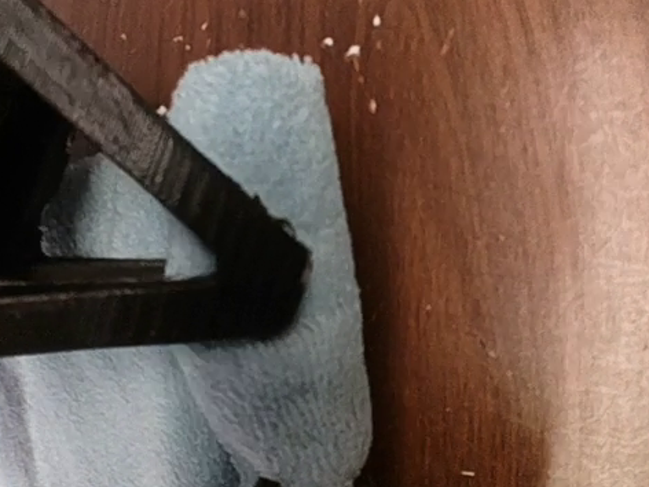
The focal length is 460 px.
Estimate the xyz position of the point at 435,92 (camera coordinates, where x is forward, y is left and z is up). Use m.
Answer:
(0.099, -0.025, 0.034)

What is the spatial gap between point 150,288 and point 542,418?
0.084 m

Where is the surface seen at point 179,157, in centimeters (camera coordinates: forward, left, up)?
(6.2, 2.0, 1.2)

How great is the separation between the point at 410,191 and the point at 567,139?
0.037 metres

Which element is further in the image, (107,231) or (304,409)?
(107,231)

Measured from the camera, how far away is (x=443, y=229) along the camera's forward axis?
9.8 cm

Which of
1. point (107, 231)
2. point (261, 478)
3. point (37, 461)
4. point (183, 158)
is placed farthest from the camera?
point (37, 461)

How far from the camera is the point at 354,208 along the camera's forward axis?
10.5cm

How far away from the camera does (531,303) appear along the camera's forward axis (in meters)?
0.091

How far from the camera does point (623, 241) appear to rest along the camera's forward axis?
85mm

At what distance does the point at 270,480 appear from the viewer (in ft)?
0.270

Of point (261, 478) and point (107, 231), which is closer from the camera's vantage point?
point (261, 478)

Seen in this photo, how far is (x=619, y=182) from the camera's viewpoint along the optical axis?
0.280 ft

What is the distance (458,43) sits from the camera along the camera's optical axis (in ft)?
0.320

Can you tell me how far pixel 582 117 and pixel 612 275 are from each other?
0.114 feet

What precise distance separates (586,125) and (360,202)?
54mm

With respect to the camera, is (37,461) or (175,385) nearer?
(175,385)

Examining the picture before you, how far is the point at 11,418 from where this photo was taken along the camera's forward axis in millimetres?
137

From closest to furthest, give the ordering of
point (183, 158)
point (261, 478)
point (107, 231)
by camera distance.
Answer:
point (183, 158) < point (261, 478) < point (107, 231)

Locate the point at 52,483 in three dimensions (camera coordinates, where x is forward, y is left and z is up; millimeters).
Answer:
(129, 96, -85)

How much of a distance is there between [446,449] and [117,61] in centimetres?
14.7

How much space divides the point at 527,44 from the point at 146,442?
13.3 centimetres

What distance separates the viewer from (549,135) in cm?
9.1
